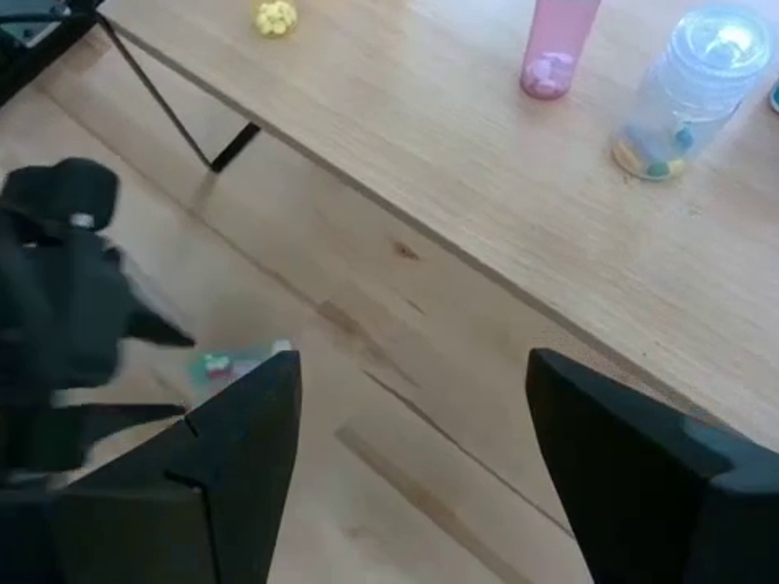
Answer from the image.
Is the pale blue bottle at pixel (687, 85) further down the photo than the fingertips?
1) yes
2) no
2

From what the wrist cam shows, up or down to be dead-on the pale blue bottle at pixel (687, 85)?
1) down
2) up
2

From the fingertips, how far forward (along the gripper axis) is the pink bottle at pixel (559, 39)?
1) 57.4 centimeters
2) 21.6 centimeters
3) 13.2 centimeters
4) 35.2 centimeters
3

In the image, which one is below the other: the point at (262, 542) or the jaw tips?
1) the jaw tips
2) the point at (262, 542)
2

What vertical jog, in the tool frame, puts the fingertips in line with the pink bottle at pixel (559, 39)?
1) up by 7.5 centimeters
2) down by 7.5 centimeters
1

